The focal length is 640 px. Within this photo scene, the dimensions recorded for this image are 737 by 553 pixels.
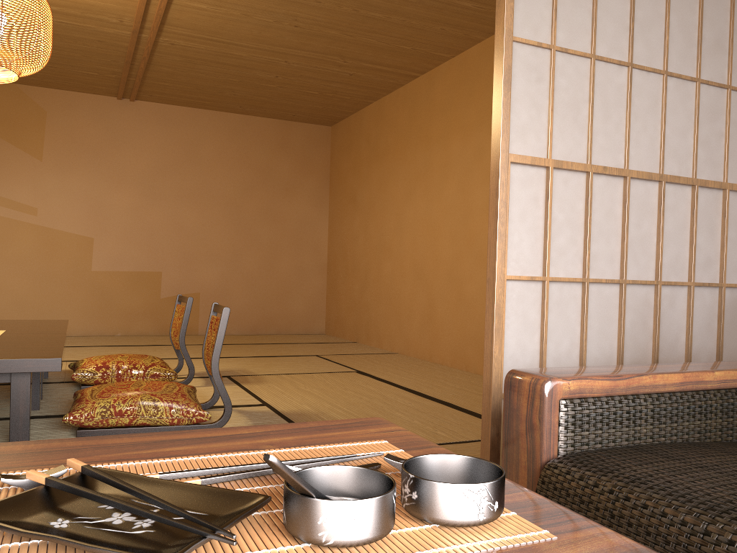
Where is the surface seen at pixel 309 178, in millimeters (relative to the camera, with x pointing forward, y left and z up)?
(7578, 705, 1310)

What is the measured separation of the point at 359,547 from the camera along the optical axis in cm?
45

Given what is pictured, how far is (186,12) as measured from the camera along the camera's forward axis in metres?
4.44

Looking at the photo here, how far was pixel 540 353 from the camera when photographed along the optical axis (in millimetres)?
1639

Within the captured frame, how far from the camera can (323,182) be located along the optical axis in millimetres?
7656

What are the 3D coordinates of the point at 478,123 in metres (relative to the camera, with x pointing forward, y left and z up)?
(4.82, -0.83, 1.25)

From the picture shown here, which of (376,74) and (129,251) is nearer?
(376,74)

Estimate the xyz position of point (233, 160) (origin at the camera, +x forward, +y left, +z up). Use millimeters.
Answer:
(7202, 1523, 1456)

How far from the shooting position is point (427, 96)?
555cm

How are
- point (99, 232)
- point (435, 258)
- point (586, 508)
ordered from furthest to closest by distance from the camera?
1. point (99, 232)
2. point (435, 258)
3. point (586, 508)

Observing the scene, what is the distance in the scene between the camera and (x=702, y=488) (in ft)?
2.93

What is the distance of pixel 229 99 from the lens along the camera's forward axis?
21.7 ft

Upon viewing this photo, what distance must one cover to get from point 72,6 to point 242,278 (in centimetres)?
346

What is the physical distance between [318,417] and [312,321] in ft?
14.9

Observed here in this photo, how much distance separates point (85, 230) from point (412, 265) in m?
3.45

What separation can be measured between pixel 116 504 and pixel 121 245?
675 centimetres

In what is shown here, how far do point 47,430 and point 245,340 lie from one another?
400cm

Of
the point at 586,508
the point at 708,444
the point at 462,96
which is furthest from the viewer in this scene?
the point at 462,96

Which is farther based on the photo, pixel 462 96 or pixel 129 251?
pixel 129 251

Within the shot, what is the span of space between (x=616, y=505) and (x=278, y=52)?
195 inches

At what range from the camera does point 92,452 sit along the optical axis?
67 cm

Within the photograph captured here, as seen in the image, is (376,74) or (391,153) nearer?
(376,74)

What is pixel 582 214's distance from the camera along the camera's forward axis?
2.85 m
